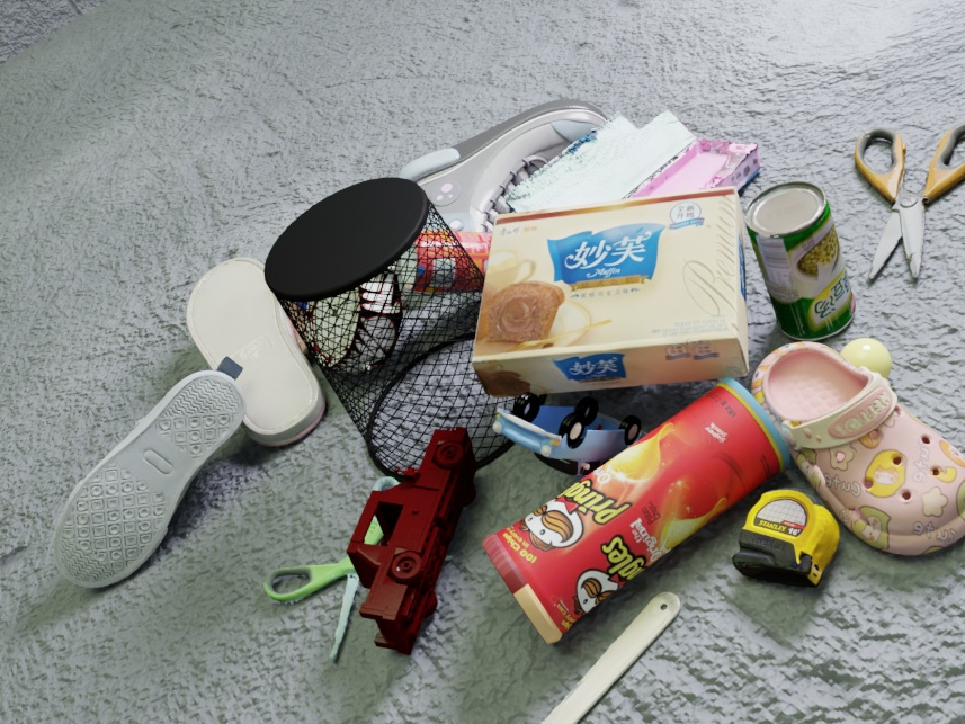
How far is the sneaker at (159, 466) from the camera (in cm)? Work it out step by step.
Edge pixels: (225, 373), (69, 581)
Physical span across the line of sight ≈ 24.3 cm
Span in the image = √((225 - 69)² + (581 - 373)²) = 260 px
Focal length ≈ 1030 px
Distance = focal length · physical span / span in the image = 1030 · 24.3 / 260 = 96.3 cm
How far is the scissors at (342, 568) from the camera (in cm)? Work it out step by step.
Edge pixels: (398, 480), (329, 659)
Physical span across the line of sight ≈ 15.7 cm
Span in the image = √((398 - 329)² + (659 - 480)²) = 192 px
Distance = focal length · physical span / span in the image = 1030 · 15.7 / 192 = 84.2 cm
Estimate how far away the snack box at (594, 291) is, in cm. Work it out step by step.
Edge pixels: (482, 291), (745, 291)
Physical span across the line of sight ≈ 20.9 cm
Span in the image = 745 - 482 = 263 px
Distance = focal length · physical span / span in the image = 1030 · 20.9 / 263 = 81.9 cm
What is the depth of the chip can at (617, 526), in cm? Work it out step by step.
Edge pixels: (512, 594), (772, 419)
Physical span across the line of sight ≈ 22.4 cm
Span in the image = √((772 - 512)² + (594 - 419)²) = 313 px
Distance = focal length · physical span / span in the image = 1030 · 22.4 / 313 = 73.7 cm
